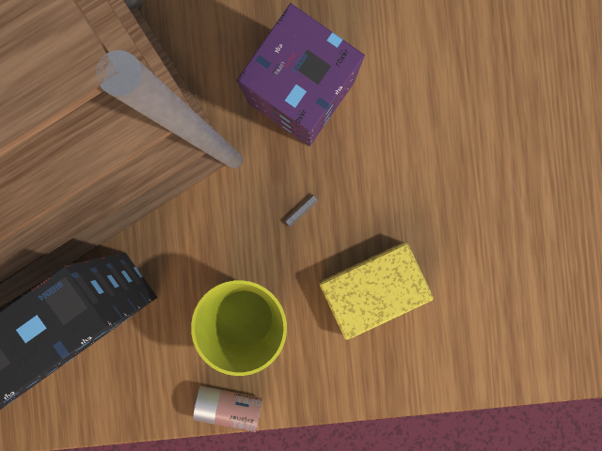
What's the range from the camera to the battery at pixel <227, 409>?
1) 566.0 cm
2) 178.7 cm
3) 318.0 cm
4) 100.4 cm

4) 100.4 cm

Judge whether the cup at pixel <239, 328> lies more than 70 cm away from the camera.
1) No
2) Yes

2) Yes

Range to the sponge at pixel <375, 290>?
1) 176.9 cm
2) 99.9 cm

2) 99.9 cm

How far back from the lens is the point at <128, 220>?
1) 169.2 cm
2) 280.1 cm
3) 102.2 cm
4) 61.7 cm

3) 102.2 cm

Tell me how far into the scene the point at <42, 390> sits, measured from the camera.
1) 943.6 cm
2) 103.7 cm
3) 452.0 cm
4) 216.5 cm

2) 103.7 cm

What is the depth value of the point at <15, 294>?
1) 102.3 cm
2) 47.3 cm

1) 102.3 cm

Tell me the distance from the camera to the point at <365, 191>.
1) 103.4 cm
2) 62.2 cm

1) 103.4 cm

